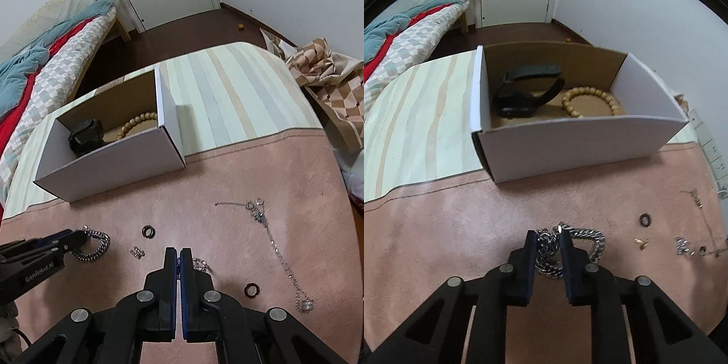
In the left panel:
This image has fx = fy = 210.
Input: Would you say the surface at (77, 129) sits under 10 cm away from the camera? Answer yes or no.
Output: No
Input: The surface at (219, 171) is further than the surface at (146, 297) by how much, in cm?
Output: 15.3 cm
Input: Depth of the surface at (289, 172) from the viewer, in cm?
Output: 20.0 cm
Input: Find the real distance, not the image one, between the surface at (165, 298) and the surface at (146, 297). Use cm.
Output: 0.8 cm
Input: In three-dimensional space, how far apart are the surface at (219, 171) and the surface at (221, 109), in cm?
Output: 9.9 cm
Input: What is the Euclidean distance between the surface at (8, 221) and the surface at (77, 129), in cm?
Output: 26.5 cm
